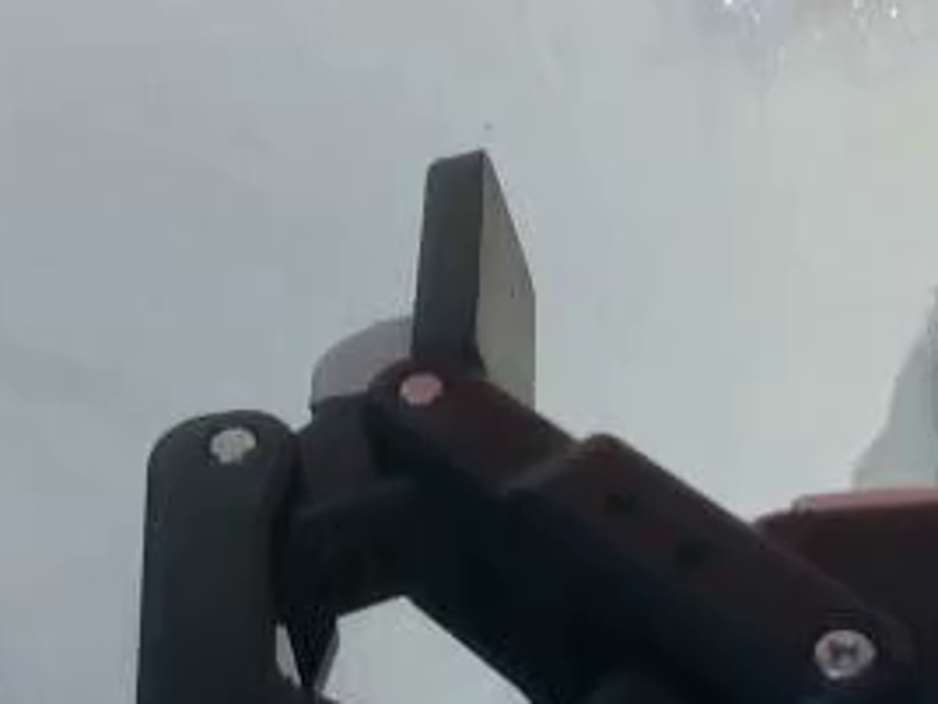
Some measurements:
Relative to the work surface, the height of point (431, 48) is 0.0 centimeters.
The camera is 51.9 centimeters above the work surface.
